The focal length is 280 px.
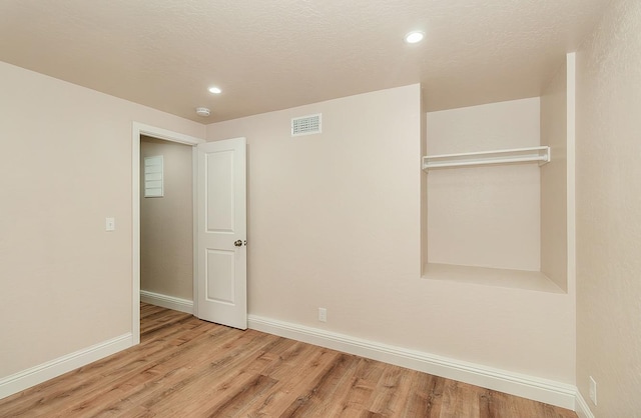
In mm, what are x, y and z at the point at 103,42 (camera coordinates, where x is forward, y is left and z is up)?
(1832, 1396, 1073)

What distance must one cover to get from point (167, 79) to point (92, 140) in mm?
962

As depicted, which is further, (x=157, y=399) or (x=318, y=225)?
(x=318, y=225)

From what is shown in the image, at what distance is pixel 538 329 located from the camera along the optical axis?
6.89 ft

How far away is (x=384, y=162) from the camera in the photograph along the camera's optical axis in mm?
2629

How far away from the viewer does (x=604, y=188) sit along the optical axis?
5.20ft

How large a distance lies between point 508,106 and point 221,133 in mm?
3228

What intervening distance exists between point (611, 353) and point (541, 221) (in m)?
1.50

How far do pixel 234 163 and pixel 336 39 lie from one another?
1912 mm

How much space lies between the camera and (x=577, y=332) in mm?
1979

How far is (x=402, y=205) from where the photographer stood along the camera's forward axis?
8.36ft

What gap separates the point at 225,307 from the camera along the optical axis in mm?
3359

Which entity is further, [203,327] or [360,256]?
[203,327]

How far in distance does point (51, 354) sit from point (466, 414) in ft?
10.5

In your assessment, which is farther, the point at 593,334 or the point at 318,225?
the point at 318,225

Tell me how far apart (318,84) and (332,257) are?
5.35 feet

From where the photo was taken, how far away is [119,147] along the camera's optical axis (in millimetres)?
2807

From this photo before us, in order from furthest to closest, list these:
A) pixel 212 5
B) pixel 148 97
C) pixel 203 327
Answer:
pixel 203 327, pixel 148 97, pixel 212 5

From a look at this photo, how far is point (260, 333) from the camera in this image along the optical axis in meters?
3.19

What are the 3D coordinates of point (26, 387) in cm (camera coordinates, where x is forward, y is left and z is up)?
(216, 224, -136)

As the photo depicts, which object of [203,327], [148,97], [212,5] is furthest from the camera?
[203,327]

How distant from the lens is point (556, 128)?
228 cm

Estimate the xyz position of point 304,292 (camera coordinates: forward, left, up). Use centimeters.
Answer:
(302, 16, -89)
